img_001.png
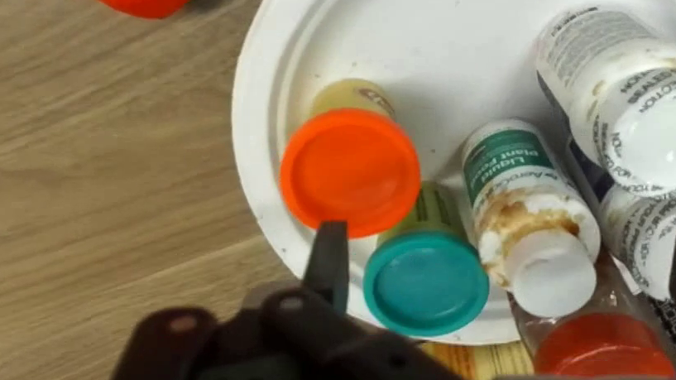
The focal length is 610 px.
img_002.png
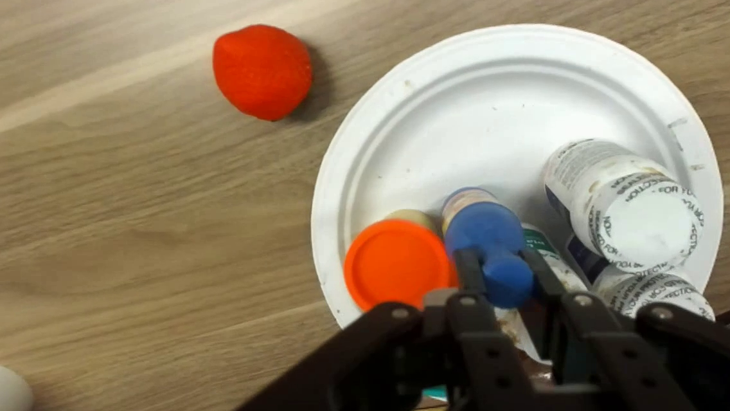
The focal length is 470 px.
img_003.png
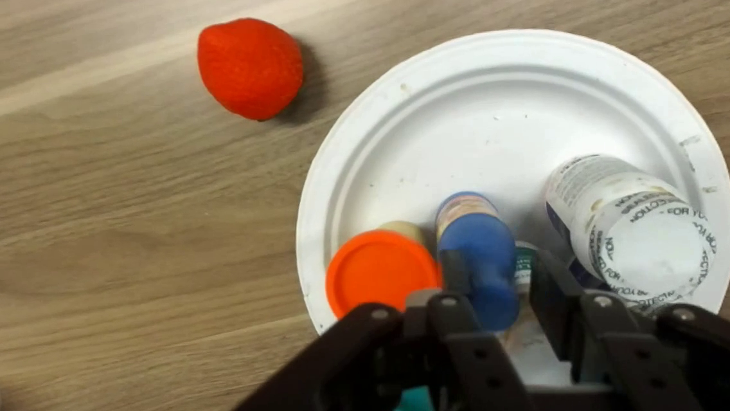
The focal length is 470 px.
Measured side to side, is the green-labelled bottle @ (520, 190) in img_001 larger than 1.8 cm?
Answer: Yep.
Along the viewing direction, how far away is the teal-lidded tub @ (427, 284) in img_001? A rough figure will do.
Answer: Approximately 24 cm.
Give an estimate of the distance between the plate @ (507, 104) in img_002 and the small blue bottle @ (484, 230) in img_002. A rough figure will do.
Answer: My estimate is 10 cm.
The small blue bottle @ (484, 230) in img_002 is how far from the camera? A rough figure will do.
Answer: It's roughly 18 cm from the lens.
